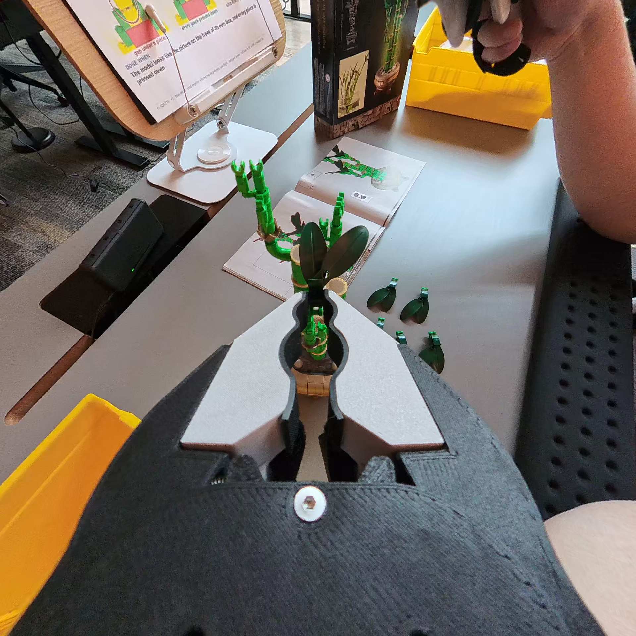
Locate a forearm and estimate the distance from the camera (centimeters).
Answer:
(592, 120), 30.2 centimeters

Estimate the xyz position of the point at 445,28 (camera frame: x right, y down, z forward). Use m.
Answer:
(0.122, -0.279, 0.257)

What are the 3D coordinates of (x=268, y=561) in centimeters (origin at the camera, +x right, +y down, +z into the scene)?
(-0.8, 4.0, 4.3)

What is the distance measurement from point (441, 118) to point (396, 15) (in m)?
0.202

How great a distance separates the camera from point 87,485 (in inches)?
9.53

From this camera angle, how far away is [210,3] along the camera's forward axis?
1.099 feet

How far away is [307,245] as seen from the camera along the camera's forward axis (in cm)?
14.8

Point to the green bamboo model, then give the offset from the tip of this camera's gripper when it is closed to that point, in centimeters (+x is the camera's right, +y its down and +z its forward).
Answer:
(263, 210), offset (-2.7, -4.0, -1.9)

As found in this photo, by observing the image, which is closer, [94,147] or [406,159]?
[406,159]

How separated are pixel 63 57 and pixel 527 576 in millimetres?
3643

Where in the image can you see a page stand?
(179,69)

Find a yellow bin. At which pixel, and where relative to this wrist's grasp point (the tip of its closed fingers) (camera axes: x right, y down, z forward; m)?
(475, 89), offset (0.310, -0.435, 0.372)

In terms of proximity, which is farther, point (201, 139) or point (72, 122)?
point (72, 122)

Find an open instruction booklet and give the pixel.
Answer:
(347, 203)

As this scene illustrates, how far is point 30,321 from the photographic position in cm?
35.6

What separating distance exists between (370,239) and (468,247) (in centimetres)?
15.1

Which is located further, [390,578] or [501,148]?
[501,148]

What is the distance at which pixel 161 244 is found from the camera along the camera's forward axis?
1.366 feet

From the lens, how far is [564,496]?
24.7 centimetres

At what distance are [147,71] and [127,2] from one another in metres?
0.055

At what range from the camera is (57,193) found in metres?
1.518

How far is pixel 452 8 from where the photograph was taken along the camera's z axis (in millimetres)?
248
